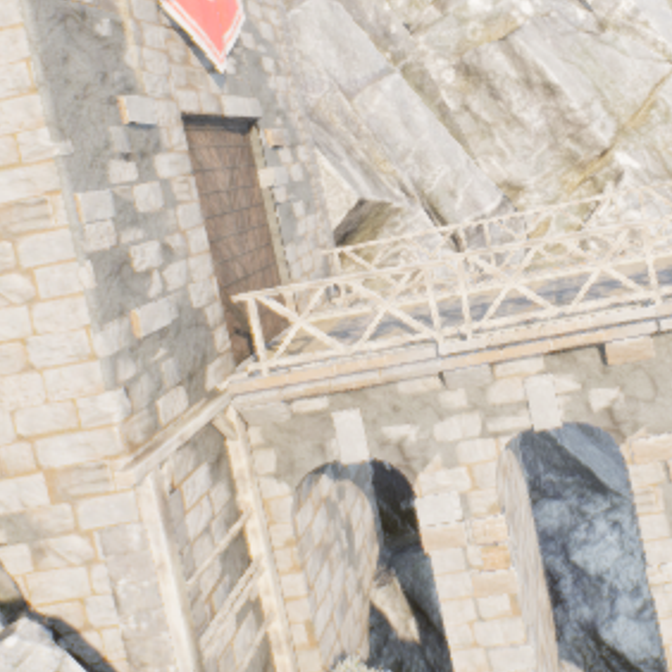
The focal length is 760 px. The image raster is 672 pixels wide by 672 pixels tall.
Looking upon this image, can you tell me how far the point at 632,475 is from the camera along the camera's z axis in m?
10.7

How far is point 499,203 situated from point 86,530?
16.5 metres

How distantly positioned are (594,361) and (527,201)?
14978mm

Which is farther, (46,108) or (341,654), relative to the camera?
(341,654)

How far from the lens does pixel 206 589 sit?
35.8 ft

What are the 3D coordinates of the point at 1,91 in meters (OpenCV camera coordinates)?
(-3.58, -2.76, 8.90)

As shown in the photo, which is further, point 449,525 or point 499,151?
point 499,151

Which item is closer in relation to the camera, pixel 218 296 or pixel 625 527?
pixel 218 296

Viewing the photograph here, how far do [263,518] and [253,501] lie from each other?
0.35 meters

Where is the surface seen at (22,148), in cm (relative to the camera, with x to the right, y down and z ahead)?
(-335, -215, 900)

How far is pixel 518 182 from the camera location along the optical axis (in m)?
24.4

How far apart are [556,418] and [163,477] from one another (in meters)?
5.01

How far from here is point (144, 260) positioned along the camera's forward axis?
10285mm

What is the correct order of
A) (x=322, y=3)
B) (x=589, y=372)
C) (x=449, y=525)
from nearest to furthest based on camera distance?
(x=589, y=372) < (x=449, y=525) < (x=322, y=3)

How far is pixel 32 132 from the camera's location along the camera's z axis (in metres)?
8.92

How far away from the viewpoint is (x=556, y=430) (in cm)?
1840

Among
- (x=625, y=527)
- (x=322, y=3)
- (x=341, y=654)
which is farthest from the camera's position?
(x=322, y=3)

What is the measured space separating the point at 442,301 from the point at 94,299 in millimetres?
6545

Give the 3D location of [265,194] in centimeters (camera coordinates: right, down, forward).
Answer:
(-125, -275, 1470)

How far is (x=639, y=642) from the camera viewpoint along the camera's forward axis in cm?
1561

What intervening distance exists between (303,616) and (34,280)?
6.30 meters

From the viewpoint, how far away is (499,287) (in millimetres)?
13874

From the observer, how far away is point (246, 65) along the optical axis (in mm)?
14207
